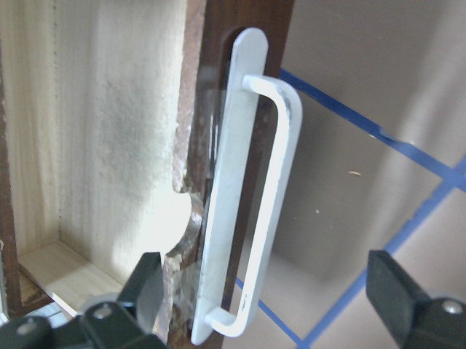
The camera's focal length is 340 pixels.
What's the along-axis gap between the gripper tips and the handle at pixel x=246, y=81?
19 millimetres
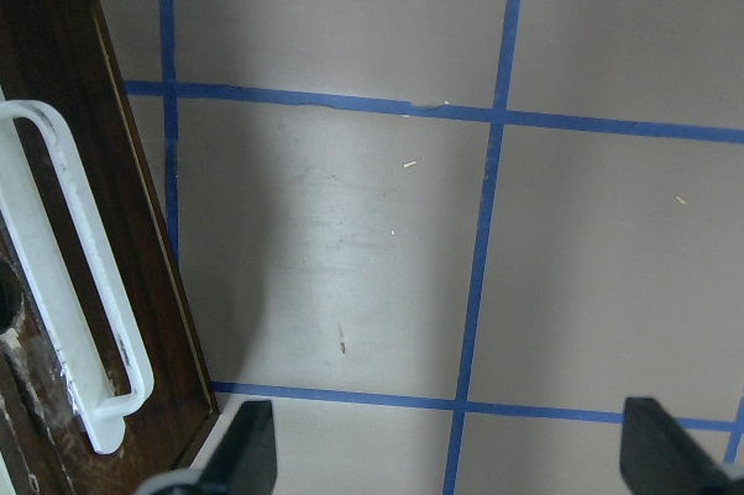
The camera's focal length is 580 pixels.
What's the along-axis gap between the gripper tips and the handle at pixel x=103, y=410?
130 millimetres
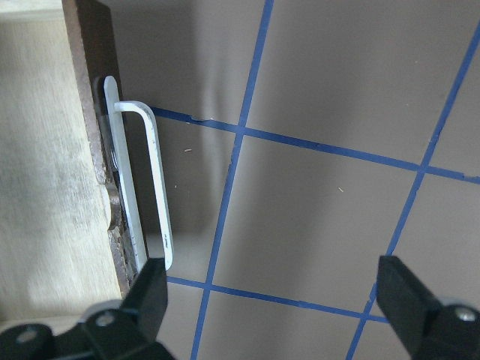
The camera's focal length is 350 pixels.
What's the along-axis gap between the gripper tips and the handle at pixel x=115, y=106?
140 millimetres
